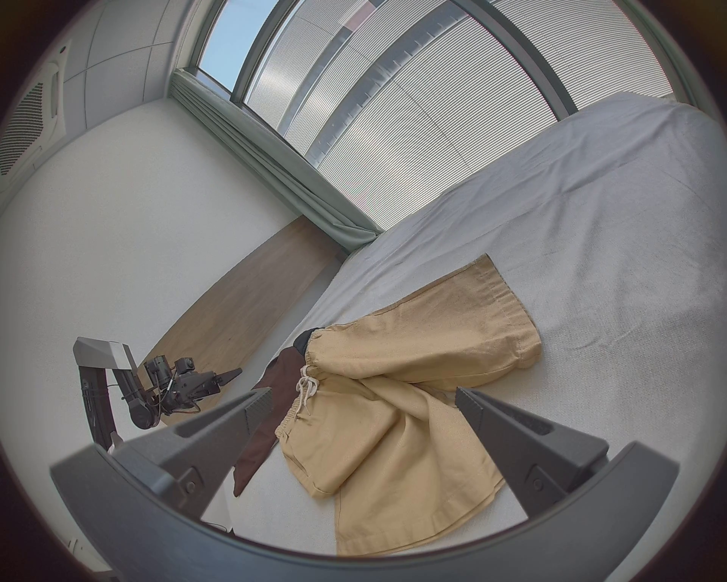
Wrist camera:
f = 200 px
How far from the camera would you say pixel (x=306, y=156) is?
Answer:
Around 115.3 cm.
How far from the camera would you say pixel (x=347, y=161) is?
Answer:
Around 109.6 cm.
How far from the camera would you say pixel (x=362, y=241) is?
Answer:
Around 127.8 cm.
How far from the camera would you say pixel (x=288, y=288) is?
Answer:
Around 112.2 cm.
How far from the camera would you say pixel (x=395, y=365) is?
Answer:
Around 22.9 cm.
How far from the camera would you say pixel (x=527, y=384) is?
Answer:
Around 13.9 cm.
